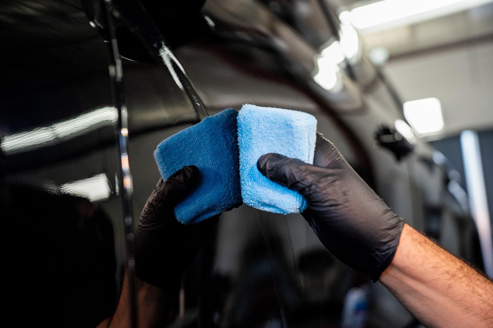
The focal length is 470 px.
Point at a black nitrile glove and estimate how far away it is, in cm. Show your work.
Pixel: (339, 207)
Edges: (279, 154), (390, 262)
Span in pixels = sqrt((390 - 279)^2 + (262 - 154)^2) = 155 px
Actual span ≈ 14.5 cm
Distance = focal length * actual span / span in pixels = 470 * 14.5 / 155 = 44.0 cm
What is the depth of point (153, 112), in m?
0.359
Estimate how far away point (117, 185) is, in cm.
33.3
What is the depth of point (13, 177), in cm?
31.7
